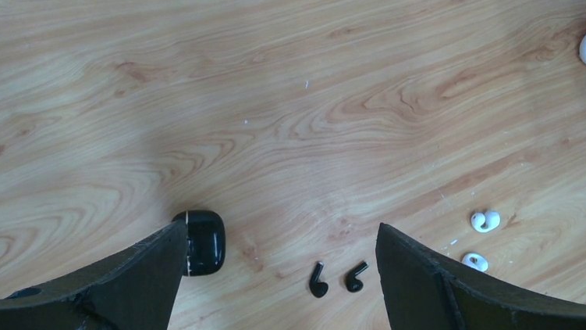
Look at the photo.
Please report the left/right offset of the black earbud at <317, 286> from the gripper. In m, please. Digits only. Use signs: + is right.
0.033
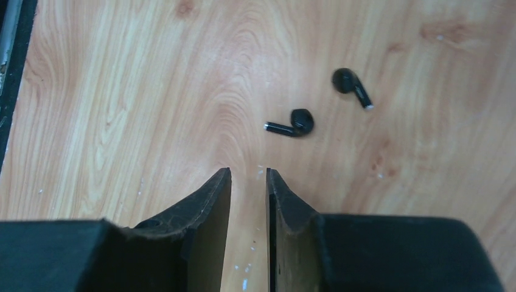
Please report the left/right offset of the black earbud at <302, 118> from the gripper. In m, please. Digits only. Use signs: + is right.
0.035
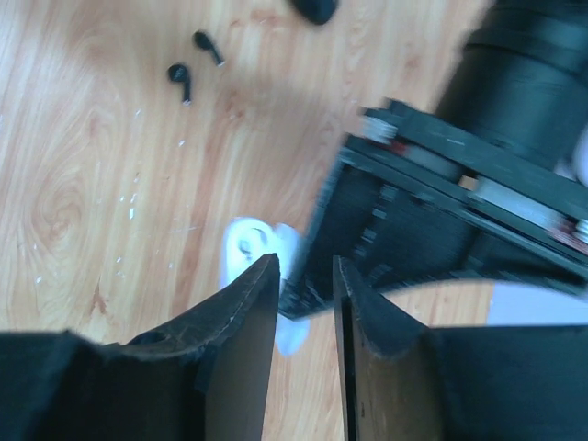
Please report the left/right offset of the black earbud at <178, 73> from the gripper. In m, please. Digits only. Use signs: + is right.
-0.111
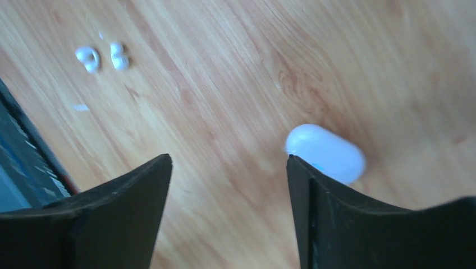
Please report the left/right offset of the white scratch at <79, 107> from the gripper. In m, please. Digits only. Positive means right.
-0.206
